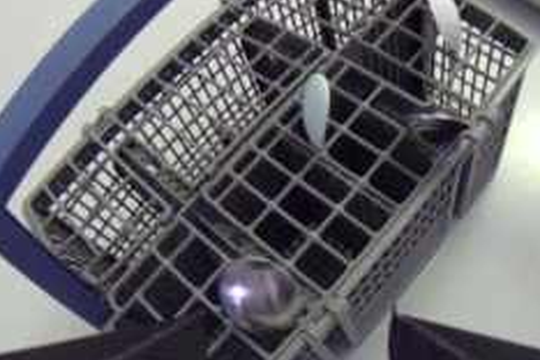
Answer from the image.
The estimated depth of the metal spoon at 261,298 from the camera is 6.9 inches.
Side to side, the width of the metal spoon at 261,298 is about 1.0 inches.
